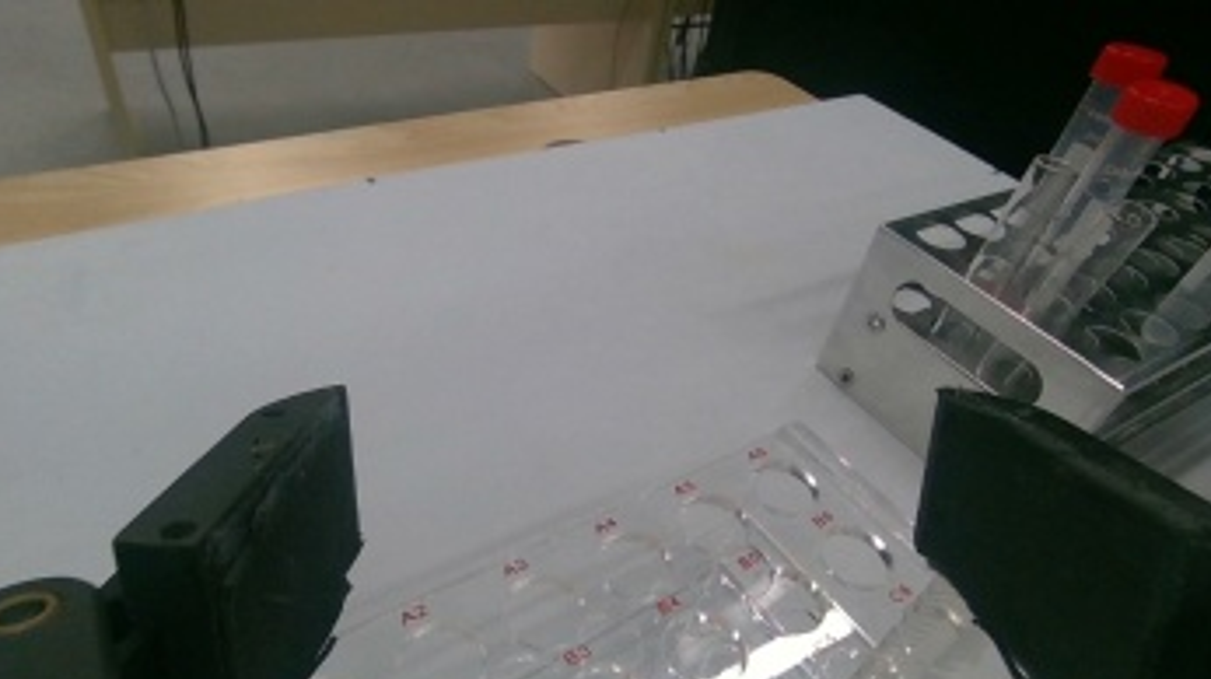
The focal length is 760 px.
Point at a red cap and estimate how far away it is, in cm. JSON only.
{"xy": [1156, 110], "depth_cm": 24.5}
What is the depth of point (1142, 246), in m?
0.300
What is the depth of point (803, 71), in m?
1.276
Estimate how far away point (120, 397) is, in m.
0.280
